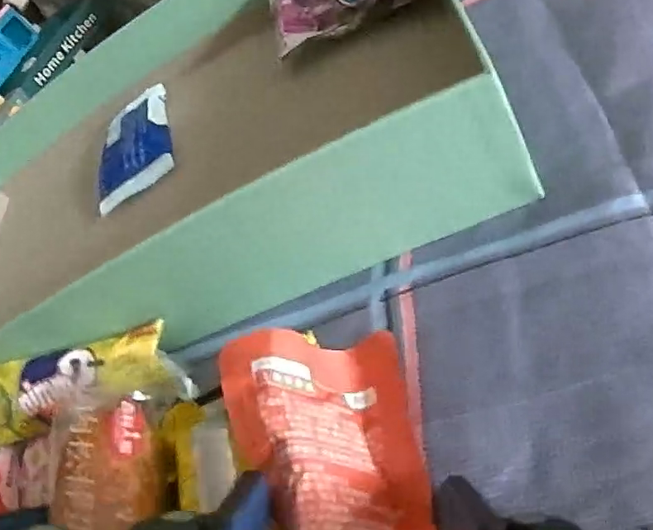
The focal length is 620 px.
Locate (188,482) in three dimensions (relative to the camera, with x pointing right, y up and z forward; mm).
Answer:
(-44, -68, 183)

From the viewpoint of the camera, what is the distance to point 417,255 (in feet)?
0.71

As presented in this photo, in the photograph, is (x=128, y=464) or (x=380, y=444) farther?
(x=128, y=464)

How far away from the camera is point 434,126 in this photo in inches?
7.08

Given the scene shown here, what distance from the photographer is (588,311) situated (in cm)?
17.0

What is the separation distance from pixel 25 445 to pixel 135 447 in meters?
0.11

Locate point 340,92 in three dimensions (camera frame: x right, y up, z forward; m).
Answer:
(0.006, 0.084, 0.292)

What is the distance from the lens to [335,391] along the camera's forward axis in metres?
0.16

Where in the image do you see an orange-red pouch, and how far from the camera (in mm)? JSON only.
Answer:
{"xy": [340, 458], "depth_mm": 145}

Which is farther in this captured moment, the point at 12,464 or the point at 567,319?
the point at 12,464

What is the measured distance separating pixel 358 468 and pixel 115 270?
12.1 cm

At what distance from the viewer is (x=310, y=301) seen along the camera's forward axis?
23.2 centimetres

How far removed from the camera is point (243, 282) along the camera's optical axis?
0.23 m

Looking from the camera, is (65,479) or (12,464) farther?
(12,464)

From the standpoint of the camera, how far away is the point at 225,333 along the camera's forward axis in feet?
0.80

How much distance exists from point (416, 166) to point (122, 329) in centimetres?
13.4

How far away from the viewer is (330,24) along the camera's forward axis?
0.31m

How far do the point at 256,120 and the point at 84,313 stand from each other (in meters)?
0.14
